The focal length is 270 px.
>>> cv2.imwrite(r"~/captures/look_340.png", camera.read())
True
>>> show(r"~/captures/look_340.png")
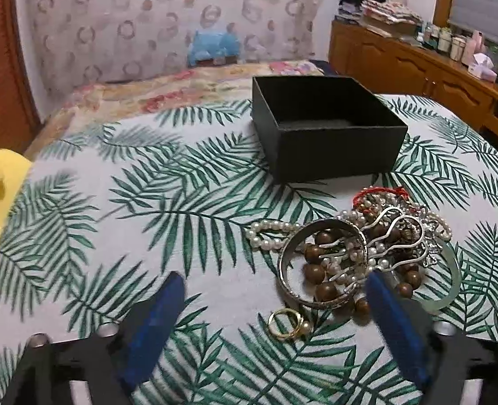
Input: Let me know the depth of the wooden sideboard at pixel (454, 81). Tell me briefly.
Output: It's 99.0 centimeters away.
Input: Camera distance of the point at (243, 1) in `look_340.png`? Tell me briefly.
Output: 163.3 centimeters from the camera.
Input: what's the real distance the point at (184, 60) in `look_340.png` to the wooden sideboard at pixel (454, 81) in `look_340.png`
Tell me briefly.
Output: The distance is about 182.6 centimeters.
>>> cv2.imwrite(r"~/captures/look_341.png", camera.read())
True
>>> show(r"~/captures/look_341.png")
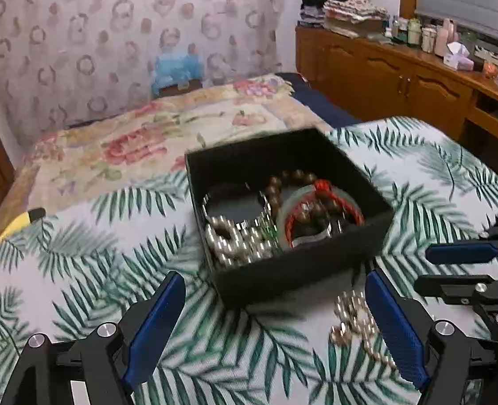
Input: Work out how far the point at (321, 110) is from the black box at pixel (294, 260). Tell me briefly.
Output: Close to 105.7 centimeters.
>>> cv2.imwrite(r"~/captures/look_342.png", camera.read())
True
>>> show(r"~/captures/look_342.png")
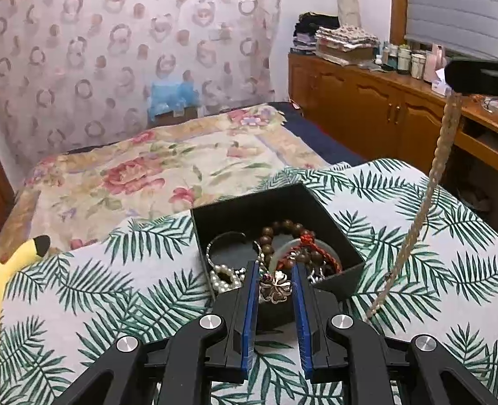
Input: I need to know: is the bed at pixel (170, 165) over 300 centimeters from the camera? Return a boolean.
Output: false
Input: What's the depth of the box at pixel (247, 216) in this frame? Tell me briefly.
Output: 30.4 centimeters or so.
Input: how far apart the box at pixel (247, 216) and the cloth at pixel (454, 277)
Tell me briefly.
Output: That's roughly 25.7 centimeters.
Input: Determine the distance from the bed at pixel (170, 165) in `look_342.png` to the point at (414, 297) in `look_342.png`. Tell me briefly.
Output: 99.8 centimeters
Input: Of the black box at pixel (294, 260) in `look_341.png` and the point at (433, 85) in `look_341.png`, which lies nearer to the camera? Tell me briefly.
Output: It looks like the black box at pixel (294, 260) in `look_341.png` is nearer.
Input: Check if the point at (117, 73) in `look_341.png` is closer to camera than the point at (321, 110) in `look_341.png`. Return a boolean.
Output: false
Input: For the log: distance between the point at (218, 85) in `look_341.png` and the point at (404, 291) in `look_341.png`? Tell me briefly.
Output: Approximately 207.0 centimeters.
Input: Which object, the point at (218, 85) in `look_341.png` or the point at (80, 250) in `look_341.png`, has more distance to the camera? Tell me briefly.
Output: The point at (218, 85) in `look_341.png` is the farther one.
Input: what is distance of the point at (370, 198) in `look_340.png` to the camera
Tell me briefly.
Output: 22.2 centimeters from the camera.
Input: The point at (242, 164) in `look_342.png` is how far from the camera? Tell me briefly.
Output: Close to 101.9 centimeters.
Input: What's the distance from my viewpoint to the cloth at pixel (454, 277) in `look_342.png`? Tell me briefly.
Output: 24.1 centimeters, roughly.
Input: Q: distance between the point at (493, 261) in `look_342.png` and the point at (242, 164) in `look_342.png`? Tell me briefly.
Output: I'd say 87.6 centimeters.
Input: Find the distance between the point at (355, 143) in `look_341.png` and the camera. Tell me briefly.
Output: About 33.2 centimeters from the camera.
